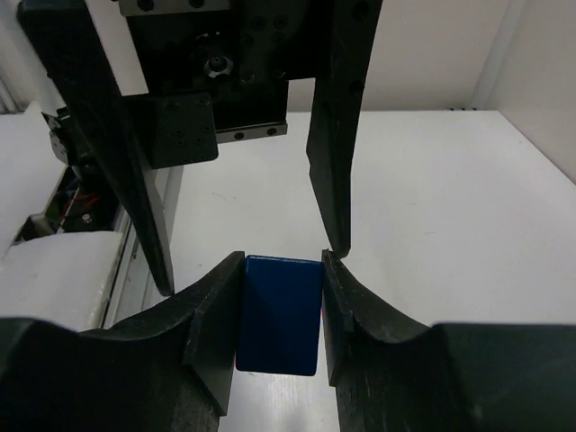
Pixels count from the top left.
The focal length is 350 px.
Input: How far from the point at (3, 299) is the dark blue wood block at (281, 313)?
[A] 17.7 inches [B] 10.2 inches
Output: A
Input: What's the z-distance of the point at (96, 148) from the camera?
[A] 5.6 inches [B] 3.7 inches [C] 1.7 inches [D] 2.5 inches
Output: A
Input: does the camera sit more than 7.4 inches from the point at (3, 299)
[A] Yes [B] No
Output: A
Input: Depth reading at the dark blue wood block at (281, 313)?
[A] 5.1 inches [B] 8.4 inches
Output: A
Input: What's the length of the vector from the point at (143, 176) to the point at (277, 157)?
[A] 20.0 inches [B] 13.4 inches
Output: A
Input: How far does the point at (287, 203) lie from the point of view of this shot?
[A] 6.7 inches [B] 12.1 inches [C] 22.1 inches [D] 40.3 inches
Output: C
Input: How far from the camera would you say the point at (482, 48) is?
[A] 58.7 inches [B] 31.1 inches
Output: B
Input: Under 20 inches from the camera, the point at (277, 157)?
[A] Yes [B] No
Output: B
